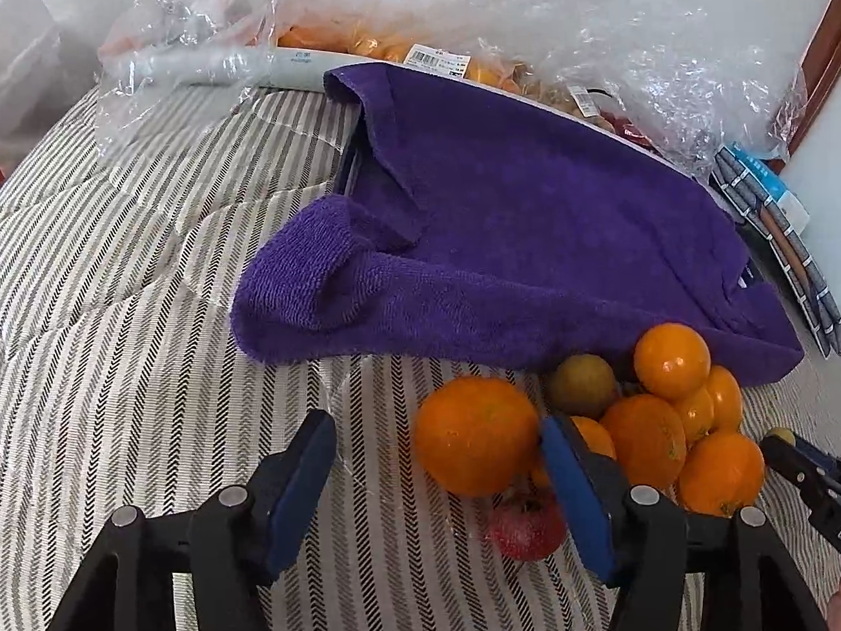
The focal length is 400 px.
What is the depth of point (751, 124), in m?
0.287
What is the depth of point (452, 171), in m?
0.233
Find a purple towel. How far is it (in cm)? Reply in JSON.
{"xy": [496, 232], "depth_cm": 20.8}
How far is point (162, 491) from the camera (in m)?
0.093
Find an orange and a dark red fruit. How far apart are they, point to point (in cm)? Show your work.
Orange: at (475, 433), depth: about 11.0 cm
Dark red fruit: at (525, 527), depth: about 10.7 cm
Difference in the image plane: about 3.5 cm
Depth difference = 11.0 - 10.7 = 0.3 cm
Straight-line distance = sqrt(difference in the image plane^2 + depth difference^2) = sqrt(3.5^2 + 0.3^2) = 3.5 cm
